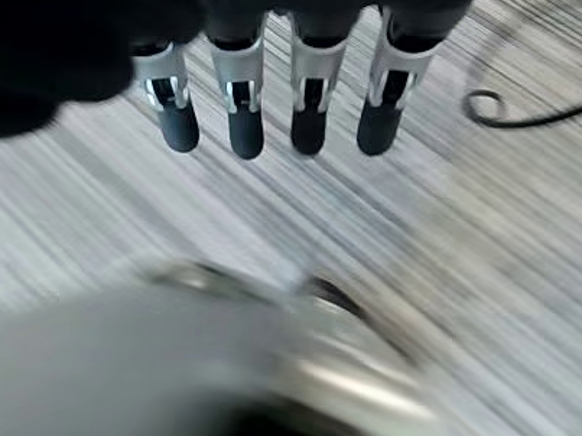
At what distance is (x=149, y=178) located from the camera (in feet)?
2.046

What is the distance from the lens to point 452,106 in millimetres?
577

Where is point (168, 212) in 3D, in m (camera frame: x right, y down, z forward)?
(-0.169, -0.007, 0.613)

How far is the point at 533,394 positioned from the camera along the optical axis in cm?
52.9

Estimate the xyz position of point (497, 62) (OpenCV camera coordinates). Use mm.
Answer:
(245, -186, 577)

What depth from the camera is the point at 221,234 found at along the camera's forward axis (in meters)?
0.598

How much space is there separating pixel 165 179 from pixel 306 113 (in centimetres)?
47.2

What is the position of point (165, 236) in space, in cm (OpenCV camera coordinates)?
(-17.2, 2.5, 60.9)

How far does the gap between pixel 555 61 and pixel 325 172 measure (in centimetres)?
29.1

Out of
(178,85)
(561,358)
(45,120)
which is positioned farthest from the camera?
(561,358)

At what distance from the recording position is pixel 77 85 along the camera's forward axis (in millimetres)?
98

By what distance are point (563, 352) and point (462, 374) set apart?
10.7cm

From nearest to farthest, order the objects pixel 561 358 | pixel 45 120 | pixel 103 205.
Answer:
pixel 45 120, pixel 561 358, pixel 103 205

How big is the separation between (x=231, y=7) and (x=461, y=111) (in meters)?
0.523

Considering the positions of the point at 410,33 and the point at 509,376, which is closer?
the point at 410,33

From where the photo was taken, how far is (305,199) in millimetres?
589

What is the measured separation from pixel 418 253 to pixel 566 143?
205mm

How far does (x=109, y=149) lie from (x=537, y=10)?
0.578 metres

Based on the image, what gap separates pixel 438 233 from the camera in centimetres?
56.2

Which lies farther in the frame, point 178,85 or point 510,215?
point 510,215

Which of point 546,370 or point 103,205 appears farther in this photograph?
point 103,205

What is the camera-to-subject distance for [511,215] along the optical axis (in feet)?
1.813

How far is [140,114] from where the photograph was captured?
63.8 cm
